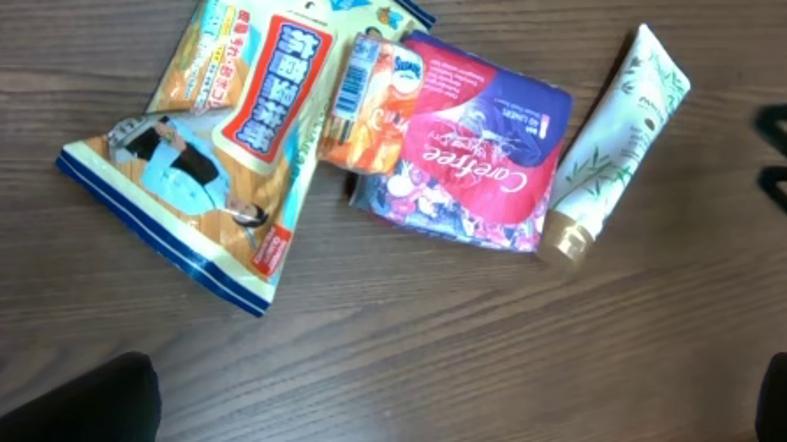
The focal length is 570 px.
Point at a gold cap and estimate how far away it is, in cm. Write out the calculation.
Pixel: (564, 245)
Edges: (544, 232), (584, 253)
Apparent size = √((584 − 544)² + (253 − 232)²) = 45 px
Physical size ≈ 3.4 cm
Depth = focal length × physical size ÷ apparent size = 570 × 3.4 ÷ 45 = 43.1 cm
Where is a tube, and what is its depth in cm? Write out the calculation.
Pixel: (647, 92)
Edges: (579, 134), (636, 166)
Apparent size = √((636 − 579)² + (166 − 134)²) = 65 px
Physical size ≈ 5.2 cm
Depth = focal length × physical size ÷ apparent size = 570 × 5.2 ÷ 65 = 45.6 cm
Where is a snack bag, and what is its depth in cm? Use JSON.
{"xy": [196, 169], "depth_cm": 31.8}
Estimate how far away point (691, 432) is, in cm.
54.0
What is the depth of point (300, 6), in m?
0.342
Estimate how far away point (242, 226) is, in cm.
32.4
